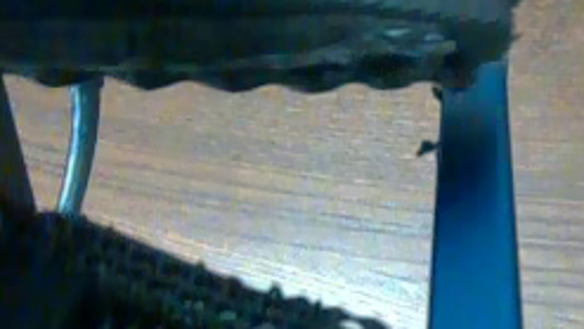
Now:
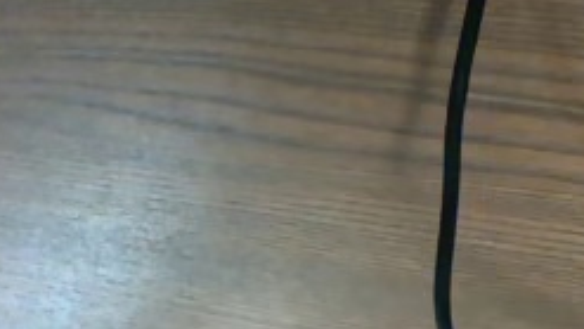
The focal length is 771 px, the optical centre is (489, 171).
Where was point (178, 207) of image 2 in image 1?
out of view
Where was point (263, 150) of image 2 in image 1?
out of view
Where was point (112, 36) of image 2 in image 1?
out of view
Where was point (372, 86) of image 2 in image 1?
out of view
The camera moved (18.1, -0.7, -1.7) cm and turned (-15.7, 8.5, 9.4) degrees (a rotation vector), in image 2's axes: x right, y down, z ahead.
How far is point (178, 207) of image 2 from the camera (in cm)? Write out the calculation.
Same point in image 1: out of view, so can't triangulate
Estimated depth ≈ 26.7 cm
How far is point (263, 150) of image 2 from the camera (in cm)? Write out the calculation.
Same point in image 1: out of view, so can't triangulate
Estimated depth ≈ 24.8 cm
